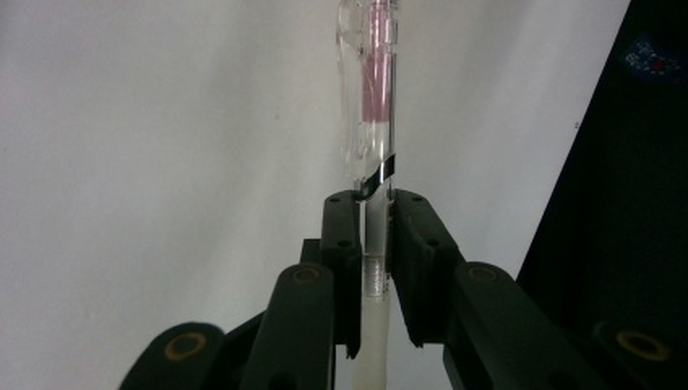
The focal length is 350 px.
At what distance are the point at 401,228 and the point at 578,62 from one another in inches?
6.03

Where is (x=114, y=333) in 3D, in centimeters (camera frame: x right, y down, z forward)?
(-9.9, 6.0, 15.1)

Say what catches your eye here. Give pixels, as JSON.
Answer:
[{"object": "clear pen", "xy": [372, 122]}]

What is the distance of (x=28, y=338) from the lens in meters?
0.145

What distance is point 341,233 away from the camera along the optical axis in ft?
0.254

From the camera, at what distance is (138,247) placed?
148 mm

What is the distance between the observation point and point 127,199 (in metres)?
0.144

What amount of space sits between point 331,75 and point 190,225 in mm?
88

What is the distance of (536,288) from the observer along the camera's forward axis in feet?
0.630

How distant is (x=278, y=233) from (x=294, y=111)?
54mm

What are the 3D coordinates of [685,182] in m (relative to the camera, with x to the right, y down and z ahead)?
(0.190, -0.007, 0.193)

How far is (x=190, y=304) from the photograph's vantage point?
0.155m

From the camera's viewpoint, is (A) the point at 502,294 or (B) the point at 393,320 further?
(B) the point at 393,320

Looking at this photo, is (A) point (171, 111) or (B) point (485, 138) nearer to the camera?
(A) point (171, 111)

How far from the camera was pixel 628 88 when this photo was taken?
7.18 inches

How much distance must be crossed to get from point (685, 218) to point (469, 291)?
217mm

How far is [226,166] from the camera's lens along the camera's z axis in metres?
0.149

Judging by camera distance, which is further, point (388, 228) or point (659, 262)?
point (659, 262)
